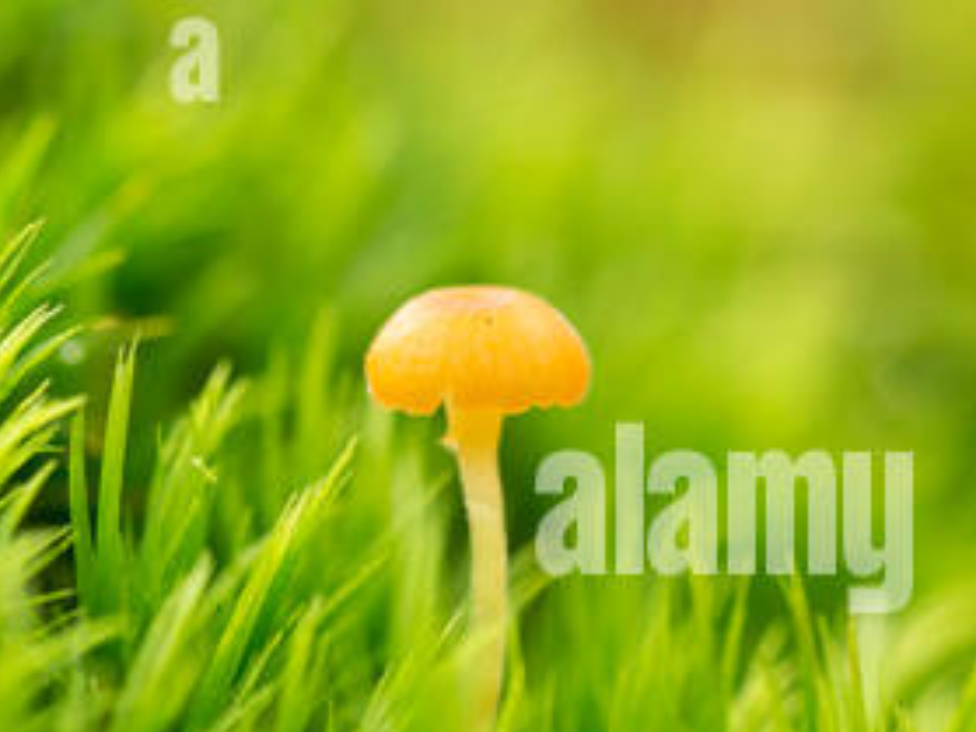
Input: I'm wondering whether the mushroom at x=474, y=397 is less wide than 0.02 m. Write 1 for yes and 0 for no.
Output: 1
Input: What depth would a depth sensor at the camera report for the mushroom at x=474, y=397?
Output: 0.116 m
Input: Estimate the distance that separates the mushroom at x=474, y=397 and the mushroom stem at x=484, y=544.
Output: 0.007 m
